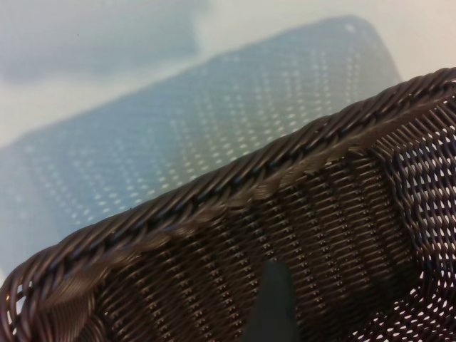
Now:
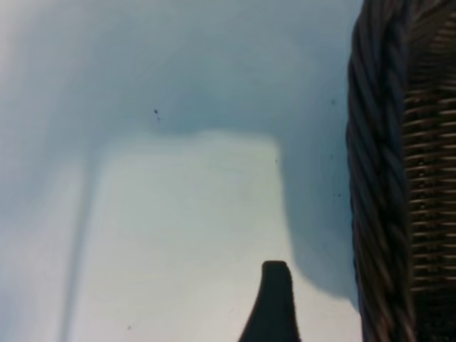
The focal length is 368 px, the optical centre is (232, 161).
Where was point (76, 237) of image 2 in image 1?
out of view
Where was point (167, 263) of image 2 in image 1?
out of view
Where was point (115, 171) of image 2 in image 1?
out of view
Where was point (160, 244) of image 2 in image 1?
out of view
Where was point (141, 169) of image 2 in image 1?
out of view
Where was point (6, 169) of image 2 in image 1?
out of view
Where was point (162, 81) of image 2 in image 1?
out of view
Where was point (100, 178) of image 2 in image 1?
out of view
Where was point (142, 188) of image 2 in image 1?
out of view
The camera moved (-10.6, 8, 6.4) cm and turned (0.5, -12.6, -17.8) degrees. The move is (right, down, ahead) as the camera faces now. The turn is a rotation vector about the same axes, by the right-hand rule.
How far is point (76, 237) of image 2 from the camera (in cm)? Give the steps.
Same point in image 1: out of view, so can't triangulate
Depth ≈ 24.9 cm
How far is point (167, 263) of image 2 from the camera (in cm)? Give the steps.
Same point in image 1: out of view, so can't triangulate
Depth ≈ 25.0 cm
